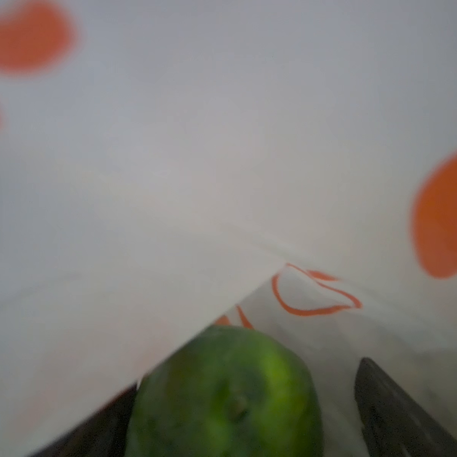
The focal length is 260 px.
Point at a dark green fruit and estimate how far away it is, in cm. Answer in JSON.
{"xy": [227, 395], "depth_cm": 7.3}
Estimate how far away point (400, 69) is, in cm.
13.1
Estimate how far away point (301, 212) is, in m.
0.135
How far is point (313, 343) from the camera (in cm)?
11.1
